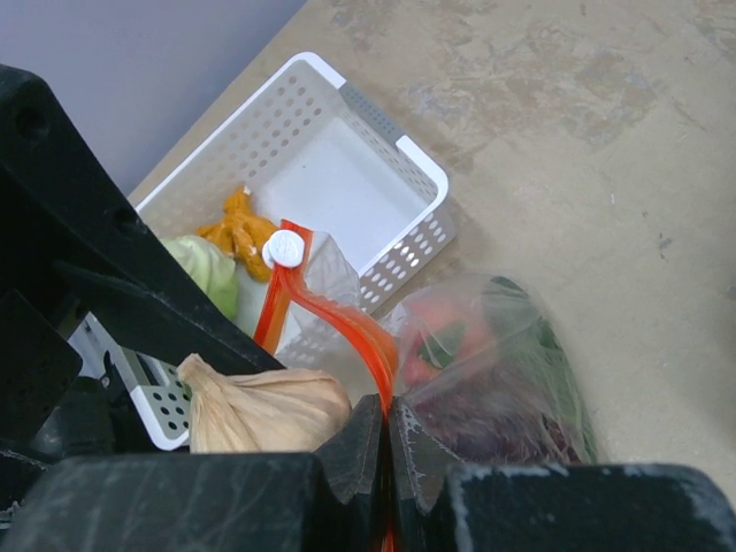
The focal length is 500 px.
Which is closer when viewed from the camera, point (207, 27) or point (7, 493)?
point (7, 493)

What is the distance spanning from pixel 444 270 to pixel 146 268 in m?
0.313

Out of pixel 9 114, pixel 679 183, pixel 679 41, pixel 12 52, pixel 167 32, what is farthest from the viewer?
pixel 167 32

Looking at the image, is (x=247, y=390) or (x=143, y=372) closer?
(x=247, y=390)

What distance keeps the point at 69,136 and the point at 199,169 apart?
35.8 cm

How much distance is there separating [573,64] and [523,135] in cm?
8.0

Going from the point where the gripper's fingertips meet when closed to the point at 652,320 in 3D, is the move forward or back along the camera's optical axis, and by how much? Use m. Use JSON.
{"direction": "forward", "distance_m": 0.212}

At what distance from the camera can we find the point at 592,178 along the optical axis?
40.4 cm

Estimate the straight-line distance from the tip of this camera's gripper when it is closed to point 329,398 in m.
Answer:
0.016

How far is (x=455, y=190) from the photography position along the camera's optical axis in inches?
17.61

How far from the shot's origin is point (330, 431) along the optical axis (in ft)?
0.443

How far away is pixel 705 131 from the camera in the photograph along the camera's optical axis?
0.383 meters

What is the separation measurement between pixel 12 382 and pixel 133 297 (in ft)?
0.152

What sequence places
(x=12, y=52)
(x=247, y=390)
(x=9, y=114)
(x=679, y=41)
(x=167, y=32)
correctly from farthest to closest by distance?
1. (x=167, y=32)
2. (x=12, y=52)
3. (x=679, y=41)
4. (x=247, y=390)
5. (x=9, y=114)

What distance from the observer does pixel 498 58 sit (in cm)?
47.2

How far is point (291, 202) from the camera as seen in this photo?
1.664 ft

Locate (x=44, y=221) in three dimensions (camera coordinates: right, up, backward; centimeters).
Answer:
(-8.1, 1.4, -12.7)

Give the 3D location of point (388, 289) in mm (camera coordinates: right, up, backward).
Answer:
(17, -11, -412)

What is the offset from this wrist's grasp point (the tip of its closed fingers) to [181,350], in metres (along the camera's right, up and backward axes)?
(-0.066, 0.014, -0.019)

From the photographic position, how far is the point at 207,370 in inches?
5.45

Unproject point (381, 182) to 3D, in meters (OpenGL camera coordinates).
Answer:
(0.013, 0.089, -0.474)

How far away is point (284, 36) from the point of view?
58.8 cm

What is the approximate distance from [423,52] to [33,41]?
366mm

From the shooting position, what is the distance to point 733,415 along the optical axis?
32.2cm

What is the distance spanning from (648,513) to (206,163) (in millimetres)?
484

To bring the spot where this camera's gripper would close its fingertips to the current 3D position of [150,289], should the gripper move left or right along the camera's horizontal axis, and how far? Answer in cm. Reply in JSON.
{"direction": "left", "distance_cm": 6.5}

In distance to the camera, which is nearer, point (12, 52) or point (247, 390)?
point (247, 390)
